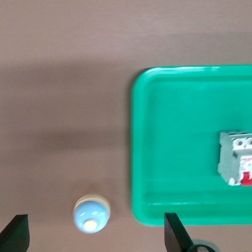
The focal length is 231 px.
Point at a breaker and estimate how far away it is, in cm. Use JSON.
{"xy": [242, 159], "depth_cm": 31.5}
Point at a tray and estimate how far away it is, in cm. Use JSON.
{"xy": [170, 139], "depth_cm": 37.3}
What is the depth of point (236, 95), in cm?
35.0
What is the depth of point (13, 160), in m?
0.385
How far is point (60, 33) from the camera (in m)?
0.322
